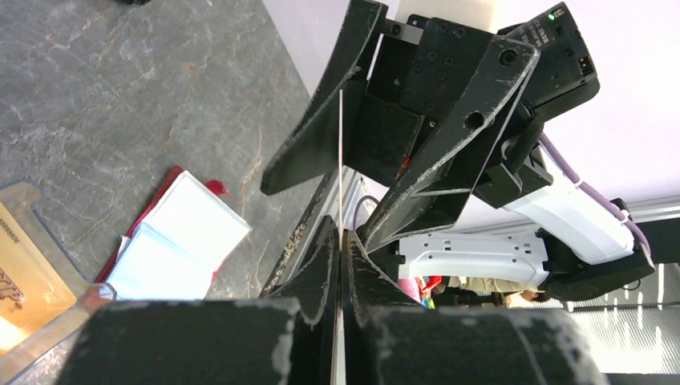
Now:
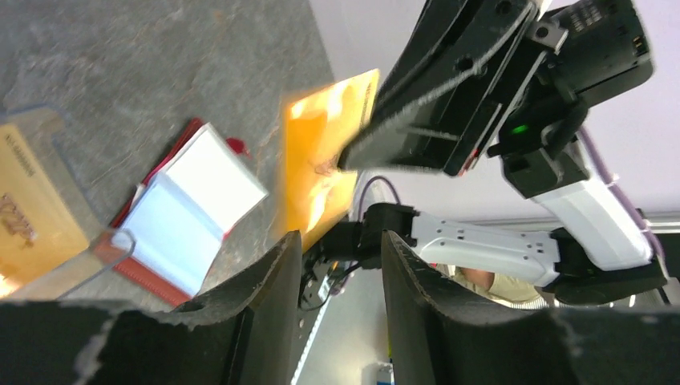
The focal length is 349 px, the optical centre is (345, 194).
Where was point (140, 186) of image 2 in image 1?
[124, 238]
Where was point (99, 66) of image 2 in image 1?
[78, 132]
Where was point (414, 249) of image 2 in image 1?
[402, 265]
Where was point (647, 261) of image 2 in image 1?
[631, 252]
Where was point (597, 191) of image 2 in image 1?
[563, 193]
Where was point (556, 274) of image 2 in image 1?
[546, 273]
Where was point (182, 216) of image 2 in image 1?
[168, 261]
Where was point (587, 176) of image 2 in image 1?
[550, 181]
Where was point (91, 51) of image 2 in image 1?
[69, 120]
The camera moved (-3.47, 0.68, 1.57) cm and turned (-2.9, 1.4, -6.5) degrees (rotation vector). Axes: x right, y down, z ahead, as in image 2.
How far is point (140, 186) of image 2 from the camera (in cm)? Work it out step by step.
In image 1: (124, 238)
Lens distortion: small
Without the rotation = (124, 238) rotated by (2.9, -1.4, 6.5) degrees = (110, 195)
Shift in x = 110 - 140 = -30 px
Pixels from centre = 110 - 345 = -235 px
Depth = (focal length * move right - pixels from centre * move ahead) / shift = (349 * (-3.47) - (-235) * 1.57) / (-30) = (-1211.03 - (-368.95)) / (-30) = -842.08 / (-30) = 28.1 cm
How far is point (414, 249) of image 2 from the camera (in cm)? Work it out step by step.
In image 1: (402, 265)
Lens distortion: small
Without the rotation = (402, 265) rotated by (2.9, -1.4, 6.5) degrees = (386, 252)
Shift in x = 386 - 414 = -28 px
Pixels from centre = 386 - 345 = 41 px
Depth = (focal length * move right - pixels from centre * move ahead) / shift = (349 * (-3.47) - 41 * 1.57) / (-28) = (-1211.03 - 64.37) / (-28) = -1275.4 / (-28) = 45.6 cm
